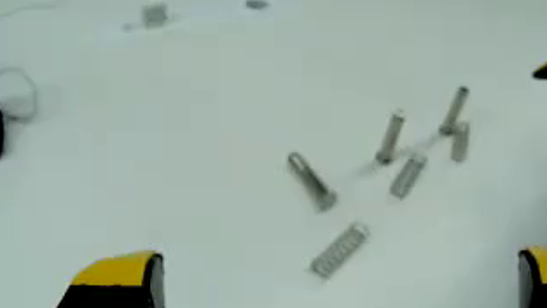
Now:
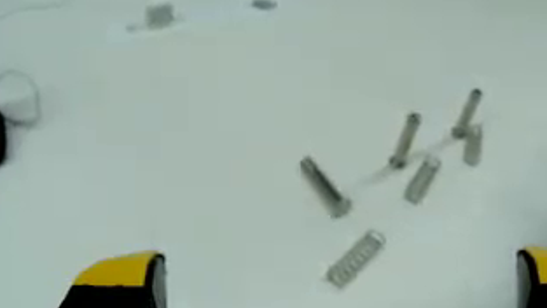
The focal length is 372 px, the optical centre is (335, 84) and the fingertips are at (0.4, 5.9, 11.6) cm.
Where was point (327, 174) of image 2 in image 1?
[314, 169]
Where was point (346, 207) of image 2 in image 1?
[332, 200]
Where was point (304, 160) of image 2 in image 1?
[292, 155]
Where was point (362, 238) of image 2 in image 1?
[346, 231]
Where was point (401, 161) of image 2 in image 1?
[387, 157]
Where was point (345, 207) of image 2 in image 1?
[330, 200]
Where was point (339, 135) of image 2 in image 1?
[328, 131]
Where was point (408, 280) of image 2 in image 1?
[392, 273]
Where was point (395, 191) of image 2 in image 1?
[381, 186]
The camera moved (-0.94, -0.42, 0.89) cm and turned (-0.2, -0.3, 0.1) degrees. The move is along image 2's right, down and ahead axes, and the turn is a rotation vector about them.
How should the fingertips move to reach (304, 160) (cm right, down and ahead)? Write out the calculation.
Match in image 1: (292, 155)
Lens distortion: small
With the camera's turn undone = (292, 155) rotated by (0.2, 0.3, -0.1) degrees = (294, 154)
Shift in x = 294 - 304 = -10 px
Pixels from centre = 294 - 335 = -41 px
Depth = (focal length × move right - pixels from centre × move ahead) / shift = (372 × (-0.94) - (-41) × 0.89) / (-10) = (-349.68 - (-36.49)) / (-10) = -313.19 / (-10) = 31.3 cm
Right of the camera = (x - centre x) × depth / focal length = (304 - 335) × 31.3 / 372 = -2.6 cm
Down from the camera = (y - centre y) × depth / focal length = (160 - 84) × 31.3 / 372 = 6.4 cm
From the fingertips = (right, down, depth) - fingertips = (-2.6, 6.4, 31.3) - (0.4, 5.9, 11.6) = (-3.0, 0.5, 19.7) cm
Between the fingers? no
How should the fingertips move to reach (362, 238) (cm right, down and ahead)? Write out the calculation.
Match in image 1: (346, 231)
Lens distortion: small
With the camera's turn undone = (346, 231) rotated by (0.2, 0.3, -0.1) degrees = (348, 230)
Shift in x = 348 - 362 = -14 px
Pixels from centre = 348 - 335 = 13 px
Depth = (focal length × move right - pixels from centre × move ahead) / shift = (372 × (-0.94) - 13 × 0.89) / (-14) = (-349.68 - 11.57) / (-14) = -361.25 / (-14) = 25.8 cm
Right of the camera ≈ 2.0 cm
Down from the camera ≈ 11.5 cm
From the fingertips = (right, down, depth) - fingertips = (2.0, 11.5, 25.8) - (0.4, 5.9, 11.6) = (1.6, 5.6, 14.2) cm
Between the fingers? no
